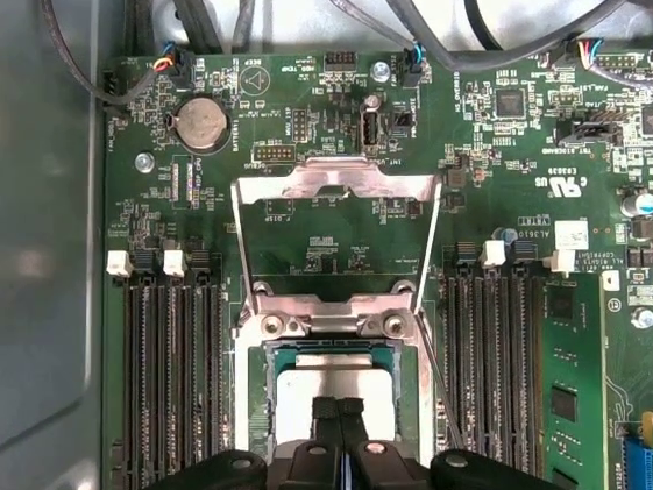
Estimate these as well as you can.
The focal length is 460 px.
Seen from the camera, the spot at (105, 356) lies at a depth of 176 mm.
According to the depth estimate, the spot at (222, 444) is 177 mm from the camera.
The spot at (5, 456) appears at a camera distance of 126 mm.
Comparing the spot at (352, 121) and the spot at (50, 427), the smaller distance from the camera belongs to the spot at (50, 427).
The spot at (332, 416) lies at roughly 143 mm from the camera.
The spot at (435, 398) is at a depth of 179 mm.
